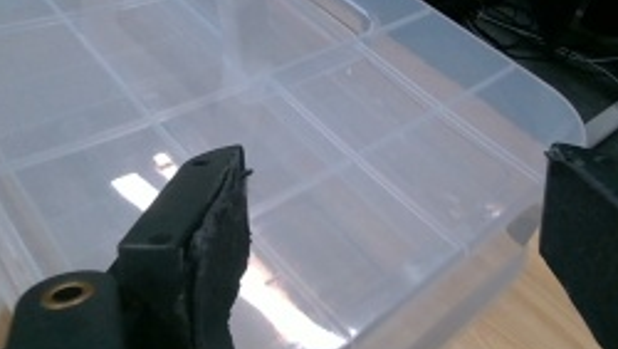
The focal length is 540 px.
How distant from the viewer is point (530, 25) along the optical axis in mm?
1836

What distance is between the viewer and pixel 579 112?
155.4 cm

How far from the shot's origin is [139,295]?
0.071 metres

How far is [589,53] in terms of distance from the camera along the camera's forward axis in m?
1.760

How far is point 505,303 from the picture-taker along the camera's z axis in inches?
13.42

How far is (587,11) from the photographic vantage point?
1814mm

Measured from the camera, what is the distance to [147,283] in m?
0.071

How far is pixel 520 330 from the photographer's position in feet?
1.082

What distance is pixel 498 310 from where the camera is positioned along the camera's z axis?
337 mm
